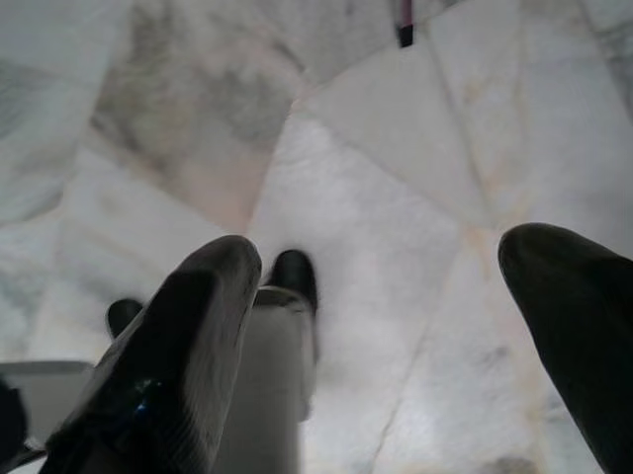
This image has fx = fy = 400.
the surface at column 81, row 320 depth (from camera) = 65cm.
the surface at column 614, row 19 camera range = 62cm.
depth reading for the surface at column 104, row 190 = 65cm.
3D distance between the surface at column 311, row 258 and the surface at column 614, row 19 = 60cm.
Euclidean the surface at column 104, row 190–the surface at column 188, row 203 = 14cm.
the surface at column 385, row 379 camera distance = 63cm.
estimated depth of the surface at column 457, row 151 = 63cm.
